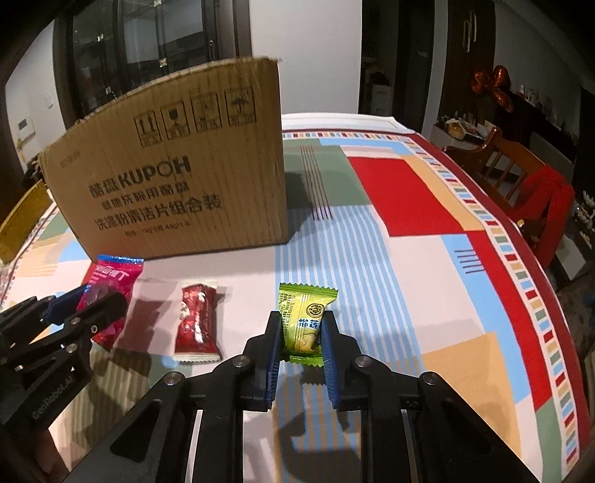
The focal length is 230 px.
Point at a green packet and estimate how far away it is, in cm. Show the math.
Location: (302, 304)
Opposite edges: (298, 363), (309, 285)
Apparent size = sqrt((309 - 298)^2 + (363 - 285)^2) = 79 px
Actual size ≈ 4.0 cm
Distance = focal length * actual size / apparent size = 230 * 4.0 / 79 = 11.6 cm
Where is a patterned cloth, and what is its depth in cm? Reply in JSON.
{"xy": [441, 285], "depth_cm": 16.9}
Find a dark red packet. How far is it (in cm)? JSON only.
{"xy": [195, 339], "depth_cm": 13.0}
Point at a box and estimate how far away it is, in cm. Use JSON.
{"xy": [174, 168], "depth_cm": 13.1}
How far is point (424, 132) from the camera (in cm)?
202.9
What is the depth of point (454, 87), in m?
1.401
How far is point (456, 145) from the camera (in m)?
1.542
